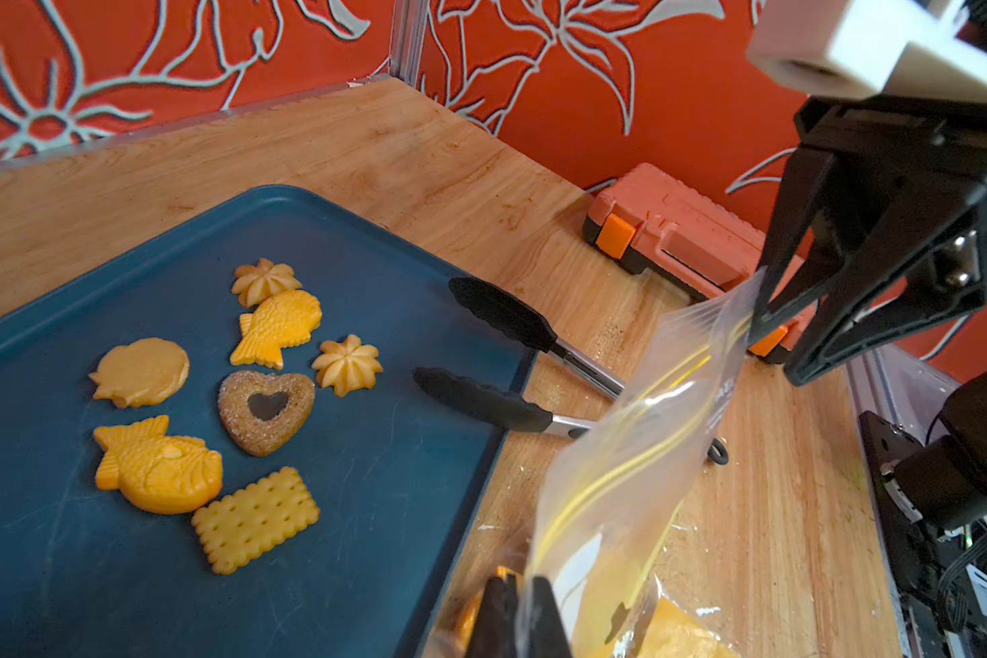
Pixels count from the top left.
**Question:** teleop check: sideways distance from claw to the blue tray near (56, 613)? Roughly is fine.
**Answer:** 19 cm left

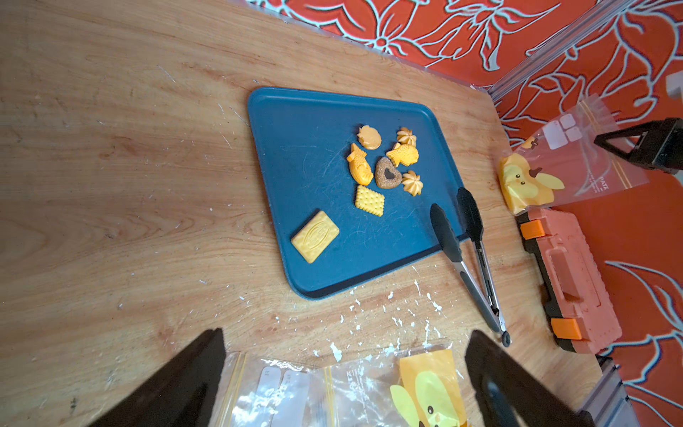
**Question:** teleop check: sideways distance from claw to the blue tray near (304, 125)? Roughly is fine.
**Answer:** 6 cm left

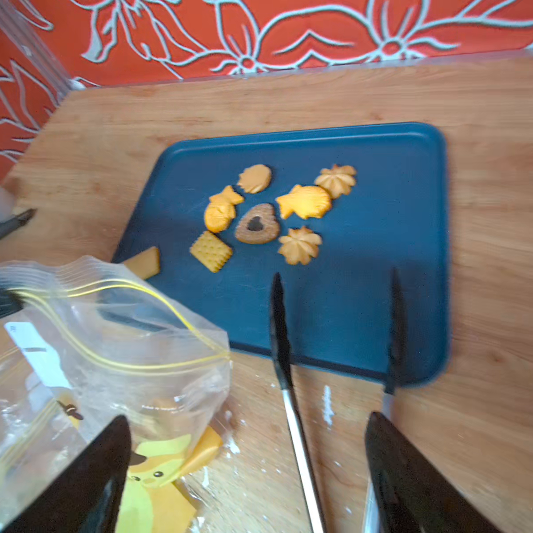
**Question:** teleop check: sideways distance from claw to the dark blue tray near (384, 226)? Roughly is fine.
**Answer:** 14 cm right

